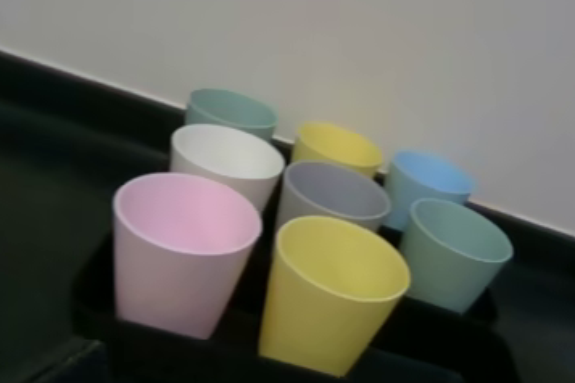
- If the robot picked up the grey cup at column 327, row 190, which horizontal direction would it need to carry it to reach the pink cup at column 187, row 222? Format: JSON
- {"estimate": "left"}
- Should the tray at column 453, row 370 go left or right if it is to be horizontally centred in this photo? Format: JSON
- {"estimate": "left"}
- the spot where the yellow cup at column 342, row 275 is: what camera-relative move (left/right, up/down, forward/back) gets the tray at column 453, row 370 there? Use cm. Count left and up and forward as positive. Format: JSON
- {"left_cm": 7.9, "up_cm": 7.1, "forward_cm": -4.6}
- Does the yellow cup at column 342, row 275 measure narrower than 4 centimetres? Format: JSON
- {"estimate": false}
